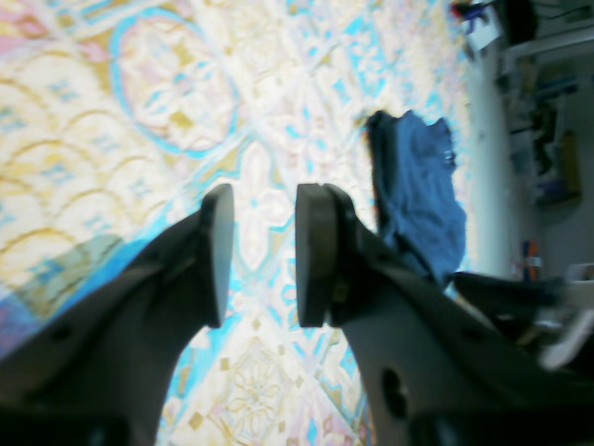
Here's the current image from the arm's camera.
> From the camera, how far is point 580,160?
1.736 m
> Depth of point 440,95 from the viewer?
0.618 m
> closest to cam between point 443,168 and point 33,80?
point 33,80
